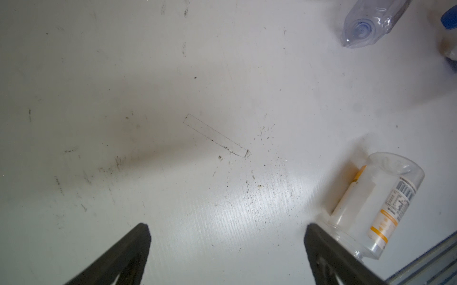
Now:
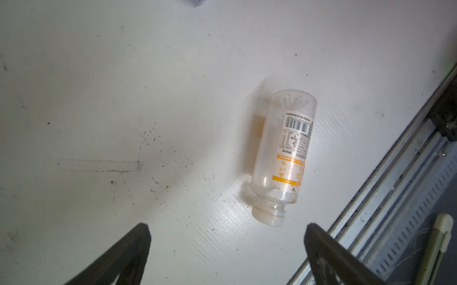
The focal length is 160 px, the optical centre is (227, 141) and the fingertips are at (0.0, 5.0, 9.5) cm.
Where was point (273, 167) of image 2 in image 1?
[373, 218]
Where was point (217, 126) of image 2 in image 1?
[318, 154]
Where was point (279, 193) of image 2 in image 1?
[371, 243]
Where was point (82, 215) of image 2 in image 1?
[183, 173]
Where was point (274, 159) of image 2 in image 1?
[375, 211]
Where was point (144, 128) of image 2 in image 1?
[264, 124]
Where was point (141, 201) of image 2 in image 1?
[234, 187]
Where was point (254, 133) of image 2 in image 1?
[343, 175]
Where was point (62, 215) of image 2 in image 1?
[167, 164]
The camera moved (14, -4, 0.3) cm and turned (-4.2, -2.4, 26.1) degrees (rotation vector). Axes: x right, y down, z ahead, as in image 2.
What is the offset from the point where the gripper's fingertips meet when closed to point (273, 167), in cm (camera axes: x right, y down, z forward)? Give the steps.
Same point in image 1: (373, 218)
Lens distortion: small
Without the rotation = (373, 218) rotated by (4.2, 2.4, -26.1) degrees = (400, 133)
Shift in x = 400 - 273 = 127 px
Pixels from centre = 400 - 227 = 173 px
Depth = (focal length * move right - pixels from centre * move ahead) / shift = (160 * 14 - 173 * 0.3) / 127 = (2240 - 51.9) / 127 = 2188.1 / 127 = 17.2 cm
Right of the camera: about 4.9 cm
Down from the camera: about 2.6 cm
From the fingertips = (right, down, depth) - fingertips = (4.9, 2.6, 17.2) - (0.0, 5.0, 9.5) = (4.9, -2.4, 7.7) cm
Is that point where the fingertips would close? no
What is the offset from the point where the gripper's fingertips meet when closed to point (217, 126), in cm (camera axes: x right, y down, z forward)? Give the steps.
Same point in image 1: (318, 154)
Lens distortion: small
Without the rotation = (318, 154) rotated by (4.2, 2.4, -26.1) degrees = (321, 99)
Shift in x = 321 - 217 = 104 px
Pixels from centre = 321 - 227 = 94 px
Depth = (focal length * move right - pixels from centre * move ahead) / shift = (160 * 14 - 94 * 0.3) / 104 = (2240 - 28.2) / 104 = 2211.8 / 104 = 21.3 cm
Right of the camera = (x - centre x) * depth / focal length = (217 - 227) * 21.3 / 160 = -1.3 cm
Down from the camera = (y - centre y) * depth / focal length = (126 - 141) * 21.3 / 160 = -2.0 cm
From the fingertips = (right, down, depth) - fingertips = (-1.3, -2.0, 21.3) - (0.0, 5.0, 9.5) = (-1.3, -7.0, 11.8) cm
Is that point where the fingertips would close? no
